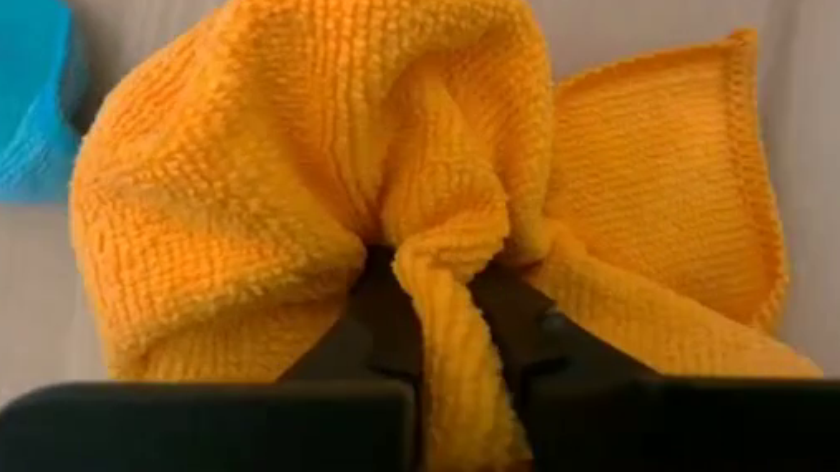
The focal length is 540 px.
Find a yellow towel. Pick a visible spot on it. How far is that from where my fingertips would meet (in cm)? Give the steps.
Where the fingertips would meet: pixel (427, 273), depth: about 11.0 cm
Yellow towel: pixel (337, 125), depth: about 8.7 cm
Forward = object depth - fingertip depth = 8.7 - 11.0 = -2.3 cm
Right of the fingertips: about -1.7 cm
Down from the fingertips: about -2.8 cm
Total distance = sqrt(forward^2 + right^2 + down^2) = sqrt((-2.3)^2 + (-1.7)^2 + (-2.8)^2) = 4.0 cm
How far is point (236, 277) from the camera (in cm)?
8.5
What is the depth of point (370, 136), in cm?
8.9
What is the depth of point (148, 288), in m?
0.084
